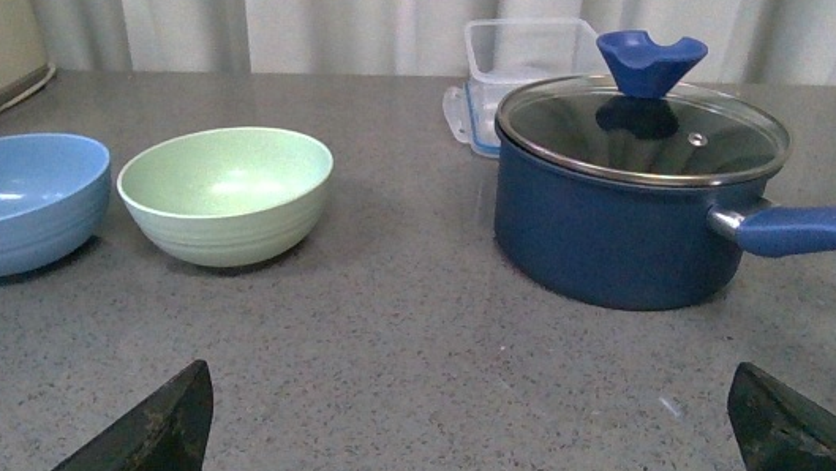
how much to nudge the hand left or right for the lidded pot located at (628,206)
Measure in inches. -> right by 4.2 in
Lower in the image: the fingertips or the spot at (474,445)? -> the spot at (474,445)
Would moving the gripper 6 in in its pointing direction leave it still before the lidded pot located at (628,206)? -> yes
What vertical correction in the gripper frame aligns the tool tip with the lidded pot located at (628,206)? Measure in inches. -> down by 3.1 in
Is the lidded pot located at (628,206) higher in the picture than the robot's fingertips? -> yes
